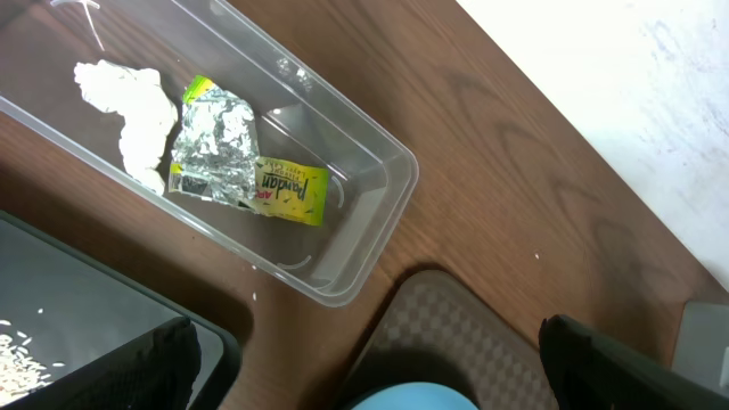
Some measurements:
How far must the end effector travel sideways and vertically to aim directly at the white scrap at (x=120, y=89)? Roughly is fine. 18 cm to the left; 3 cm up
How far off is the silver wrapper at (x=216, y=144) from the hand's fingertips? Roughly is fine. 25 cm
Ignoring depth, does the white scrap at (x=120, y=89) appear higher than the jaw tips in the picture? yes
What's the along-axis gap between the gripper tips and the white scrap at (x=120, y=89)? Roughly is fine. 21 cm
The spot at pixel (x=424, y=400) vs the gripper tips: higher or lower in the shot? lower
